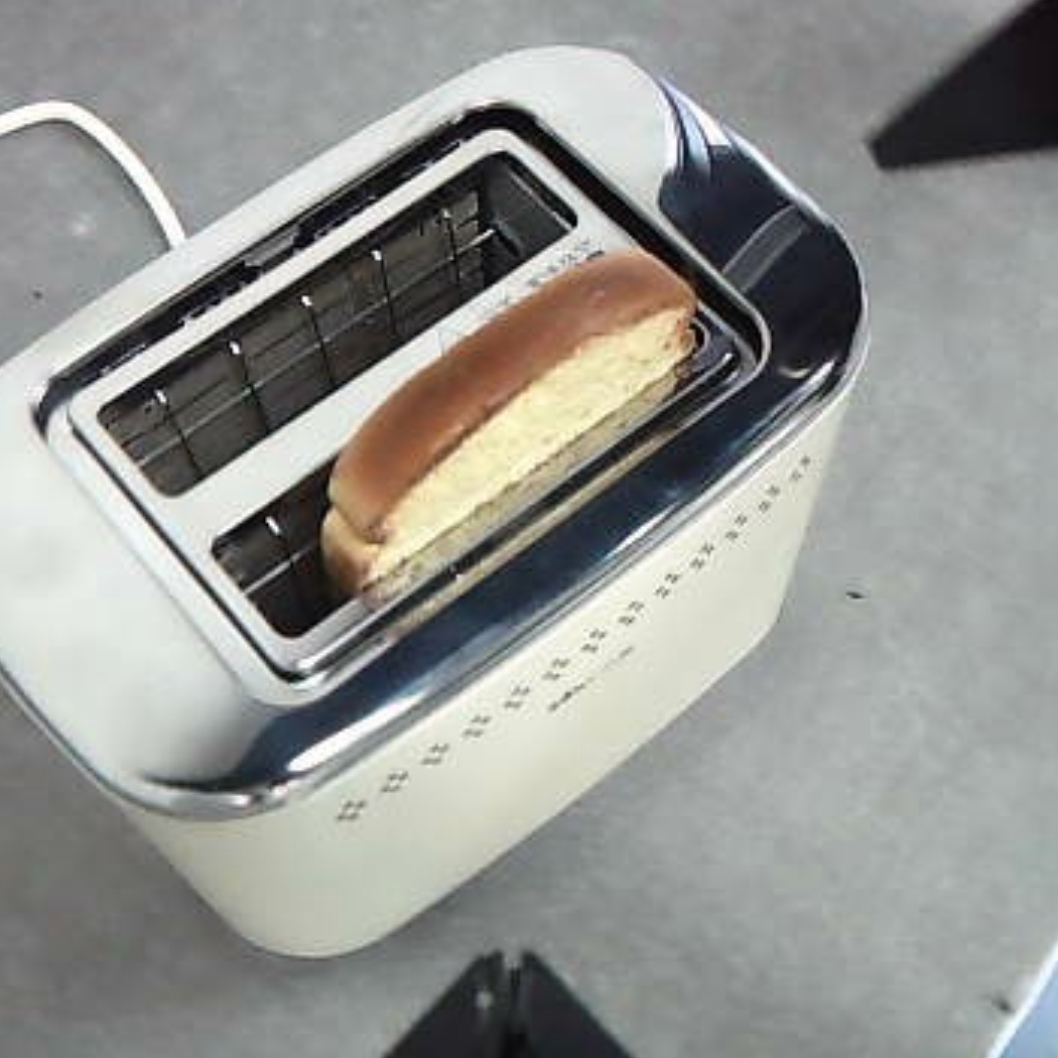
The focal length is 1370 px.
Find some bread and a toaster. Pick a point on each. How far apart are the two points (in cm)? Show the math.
Bread: pixel (533, 388), depth ≈ 33.0 cm
Toaster: pixel (324, 757), depth ≈ 32.2 cm
Difference across the image ≈ 10.1 cm
Depth difference = 33.0 − 32.2 = 0.8 cm
Straight-line distance = √(difference across the image² + depth difference²) = √(10.1² + 0.8²) = 10.1 cm
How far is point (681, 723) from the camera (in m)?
0.514
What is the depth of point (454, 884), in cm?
46.7
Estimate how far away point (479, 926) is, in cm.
48.7
